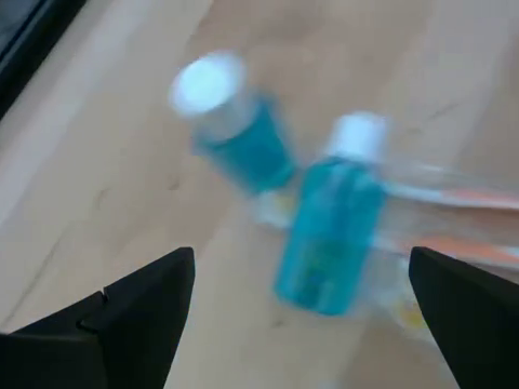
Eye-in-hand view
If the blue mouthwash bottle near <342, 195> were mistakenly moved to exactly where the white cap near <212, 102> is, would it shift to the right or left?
left

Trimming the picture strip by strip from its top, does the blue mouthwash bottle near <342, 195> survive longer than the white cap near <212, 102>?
yes

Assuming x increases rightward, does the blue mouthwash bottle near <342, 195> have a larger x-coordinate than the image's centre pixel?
yes

